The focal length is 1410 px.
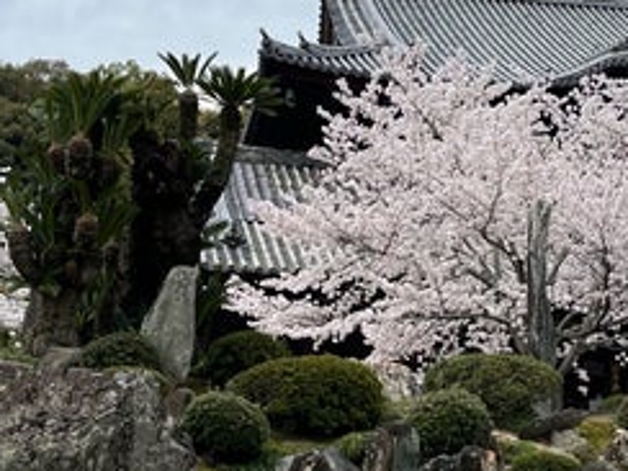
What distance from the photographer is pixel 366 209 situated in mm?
19719

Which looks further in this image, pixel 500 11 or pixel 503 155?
pixel 500 11

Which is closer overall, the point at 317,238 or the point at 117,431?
the point at 117,431

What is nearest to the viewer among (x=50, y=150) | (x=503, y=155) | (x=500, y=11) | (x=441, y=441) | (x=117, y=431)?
(x=117, y=431)

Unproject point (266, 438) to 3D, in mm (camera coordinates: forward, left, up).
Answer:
(13439, 448, -1933)

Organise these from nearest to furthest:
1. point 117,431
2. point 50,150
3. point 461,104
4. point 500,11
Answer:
point 117,431
point 50,150
point 461,104
point 500,11

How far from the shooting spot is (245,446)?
1311cm

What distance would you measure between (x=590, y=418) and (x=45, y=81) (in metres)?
48.0

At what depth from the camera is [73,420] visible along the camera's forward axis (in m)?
10.9

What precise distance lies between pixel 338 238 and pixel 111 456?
9476 millimetres

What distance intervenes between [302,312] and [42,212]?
610cm

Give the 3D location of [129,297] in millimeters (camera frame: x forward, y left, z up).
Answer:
(16789, 2146, -728)

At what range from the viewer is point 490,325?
20153 mm

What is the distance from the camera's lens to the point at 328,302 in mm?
23047

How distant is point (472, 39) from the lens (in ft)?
113

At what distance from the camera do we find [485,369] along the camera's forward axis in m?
15.0

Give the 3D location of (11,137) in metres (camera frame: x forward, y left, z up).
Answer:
(51.30, 10.67, 3.45)

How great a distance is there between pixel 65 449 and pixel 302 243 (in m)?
12.6

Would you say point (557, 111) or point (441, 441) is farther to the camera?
point (557, 111)

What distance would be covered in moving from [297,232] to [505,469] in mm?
7977

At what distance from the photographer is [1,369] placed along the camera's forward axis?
1530 cm

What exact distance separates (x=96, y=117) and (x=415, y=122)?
729 cm

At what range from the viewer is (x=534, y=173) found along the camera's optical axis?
1905 centimetres
